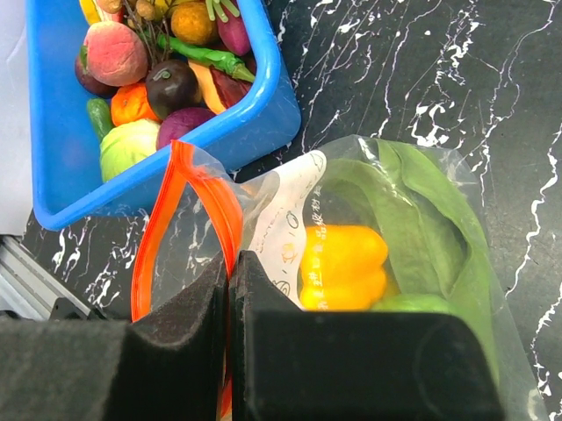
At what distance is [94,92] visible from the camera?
0.48 metres

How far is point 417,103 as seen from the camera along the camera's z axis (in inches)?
13.72

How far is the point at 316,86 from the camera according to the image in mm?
400

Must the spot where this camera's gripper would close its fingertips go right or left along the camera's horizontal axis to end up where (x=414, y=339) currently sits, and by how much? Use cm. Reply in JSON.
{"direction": "right", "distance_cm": 3.1}

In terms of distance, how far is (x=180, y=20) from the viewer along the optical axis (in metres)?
0.39

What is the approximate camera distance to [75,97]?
0.47 metres

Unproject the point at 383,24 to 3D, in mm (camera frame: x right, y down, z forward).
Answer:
(99, -180, 377)

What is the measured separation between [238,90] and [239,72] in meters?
0.02

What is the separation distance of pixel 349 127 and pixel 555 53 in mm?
165

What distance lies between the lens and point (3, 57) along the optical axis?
0.56 m

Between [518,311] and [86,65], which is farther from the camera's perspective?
[86,65]

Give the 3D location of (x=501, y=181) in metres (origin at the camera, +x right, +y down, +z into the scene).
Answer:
(0.171, -0.023, 0.307)

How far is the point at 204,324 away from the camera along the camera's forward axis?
3.08 inches

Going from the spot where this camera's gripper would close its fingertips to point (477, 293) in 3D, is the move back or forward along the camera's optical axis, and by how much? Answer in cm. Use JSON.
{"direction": "forward", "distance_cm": 14.6}

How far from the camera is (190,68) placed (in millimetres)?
401

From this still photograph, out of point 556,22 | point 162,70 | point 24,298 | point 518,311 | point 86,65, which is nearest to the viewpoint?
point 518,311

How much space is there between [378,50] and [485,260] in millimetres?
216

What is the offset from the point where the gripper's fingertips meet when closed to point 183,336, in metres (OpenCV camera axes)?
(0.002, 0.004, -0.082)

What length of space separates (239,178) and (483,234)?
242mm

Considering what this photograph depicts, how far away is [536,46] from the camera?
31.4 cm

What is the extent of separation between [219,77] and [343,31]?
0.14 meters

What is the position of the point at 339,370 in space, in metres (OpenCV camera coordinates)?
(0.005, 0.013, 0.031)

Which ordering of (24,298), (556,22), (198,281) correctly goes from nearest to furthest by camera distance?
(198,281)
(556,22)
(24,298)

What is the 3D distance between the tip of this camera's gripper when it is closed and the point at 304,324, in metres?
0.12

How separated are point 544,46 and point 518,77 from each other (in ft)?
0.09

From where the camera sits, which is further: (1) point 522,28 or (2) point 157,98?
(2) point 157,98
